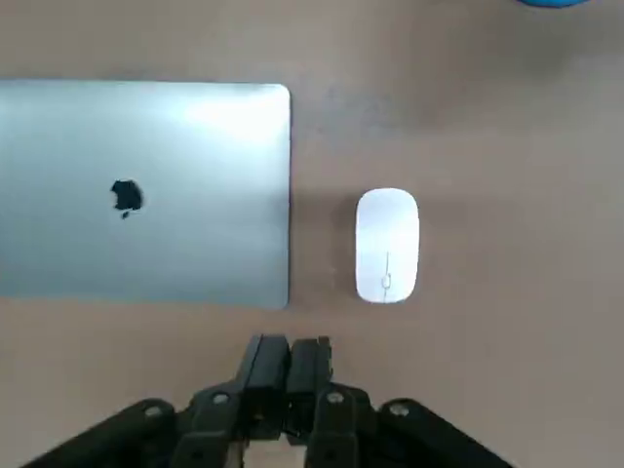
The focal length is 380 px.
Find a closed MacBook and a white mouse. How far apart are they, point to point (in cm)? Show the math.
Closed MacBook: pixel (146, 190), depth ≈ 35.7 cm
White mouse: pixel (387, 244), depth ≈ 35.4 cm
Gap in the image plane ≈ 23.3 cm
Depth gap = 35.7 − 35.4 = 0.3 cm
Straight-line distance = √(gap in the image plane² + depth gap²) = √(23.3² + 0.3²) = 23.3 cm
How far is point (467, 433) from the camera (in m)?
0.41
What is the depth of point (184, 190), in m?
0.36
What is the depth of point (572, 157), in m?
0.35
